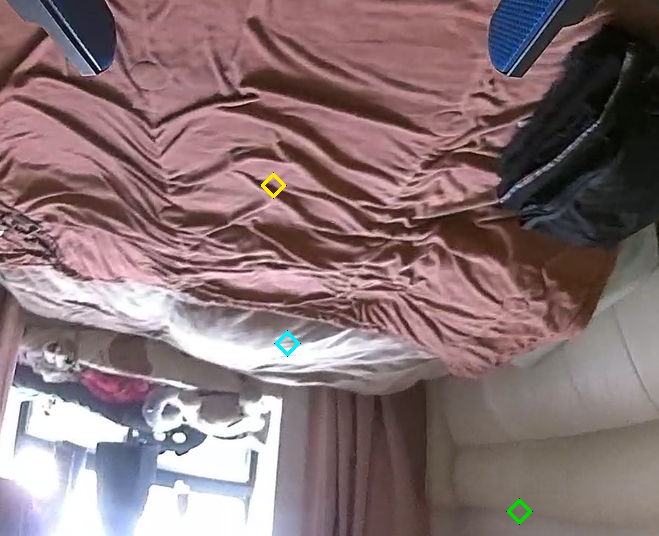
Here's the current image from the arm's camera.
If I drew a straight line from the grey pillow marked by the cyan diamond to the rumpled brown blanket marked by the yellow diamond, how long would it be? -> 67.2 centimetres
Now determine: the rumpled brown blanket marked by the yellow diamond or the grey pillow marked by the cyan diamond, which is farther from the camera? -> The grey pillow
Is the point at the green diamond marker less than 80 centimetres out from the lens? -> No
